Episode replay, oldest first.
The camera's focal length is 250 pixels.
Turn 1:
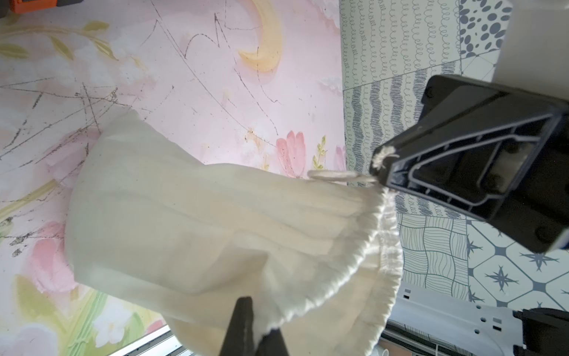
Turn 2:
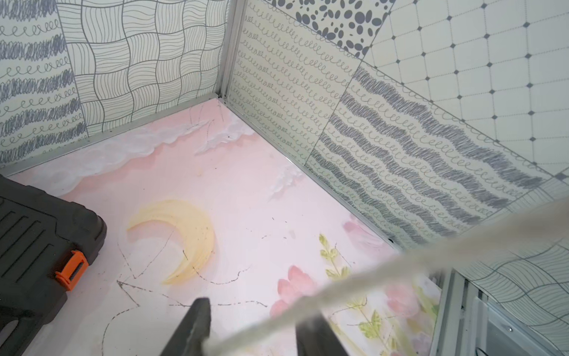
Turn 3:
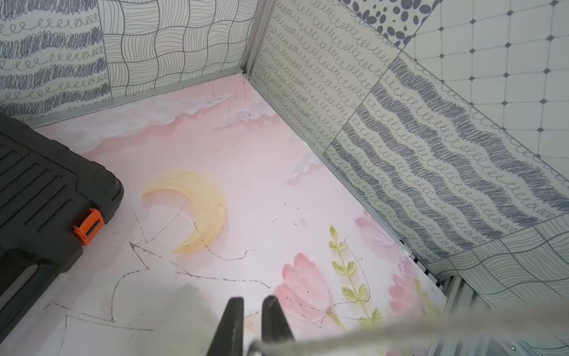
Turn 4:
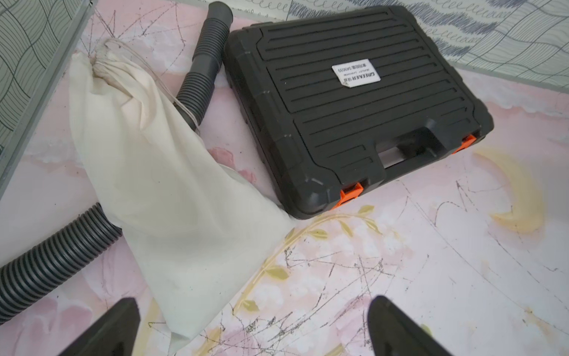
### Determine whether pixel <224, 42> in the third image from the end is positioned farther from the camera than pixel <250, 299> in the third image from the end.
yep

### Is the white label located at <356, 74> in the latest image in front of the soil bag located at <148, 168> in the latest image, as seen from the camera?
nope

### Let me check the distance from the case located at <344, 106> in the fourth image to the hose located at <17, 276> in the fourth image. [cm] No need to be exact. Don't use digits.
forty-one centimetres

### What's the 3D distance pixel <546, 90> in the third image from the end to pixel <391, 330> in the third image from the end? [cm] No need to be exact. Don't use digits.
forty-three centimetres

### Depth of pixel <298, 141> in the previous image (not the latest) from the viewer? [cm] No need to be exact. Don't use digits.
sixty-five centimetres

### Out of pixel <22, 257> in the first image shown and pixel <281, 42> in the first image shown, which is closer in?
pixel <22, 257> in the first image shown

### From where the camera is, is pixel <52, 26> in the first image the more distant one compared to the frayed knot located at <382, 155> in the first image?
yep

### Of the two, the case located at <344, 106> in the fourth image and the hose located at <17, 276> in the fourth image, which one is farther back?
the case

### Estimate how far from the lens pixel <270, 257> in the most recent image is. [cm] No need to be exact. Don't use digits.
thirty-three centimetres

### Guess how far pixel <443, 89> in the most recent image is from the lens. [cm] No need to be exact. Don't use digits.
forty-three centimetres

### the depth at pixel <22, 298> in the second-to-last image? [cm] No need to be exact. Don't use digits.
twenty-five centimetres

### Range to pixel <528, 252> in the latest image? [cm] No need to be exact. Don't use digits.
forty-six centimetres

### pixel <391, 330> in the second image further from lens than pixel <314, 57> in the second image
nope

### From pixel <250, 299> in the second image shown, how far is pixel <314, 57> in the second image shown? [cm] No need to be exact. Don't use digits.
fifty centimetres

